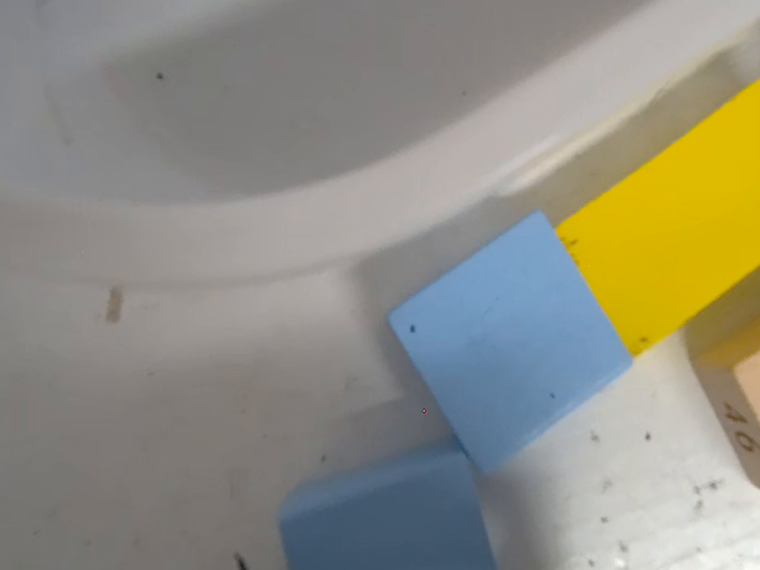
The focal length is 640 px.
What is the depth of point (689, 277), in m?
0.106
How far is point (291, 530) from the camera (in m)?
0.096
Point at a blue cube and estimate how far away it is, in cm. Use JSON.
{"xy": [388, 548], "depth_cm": 9.7}
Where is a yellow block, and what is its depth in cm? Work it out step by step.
Location: (748, 181)
Edges: (664, 149), (753, 270)
Size in the image = sqrt((753 - 664)^2 + (270 - 149)^2) = 150 px
True size ≈ 2.4 cm
Distance = focal length * true size / size in the image = 640 * 2.4 / 150 = 10.2 cm
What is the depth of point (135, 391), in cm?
11.0
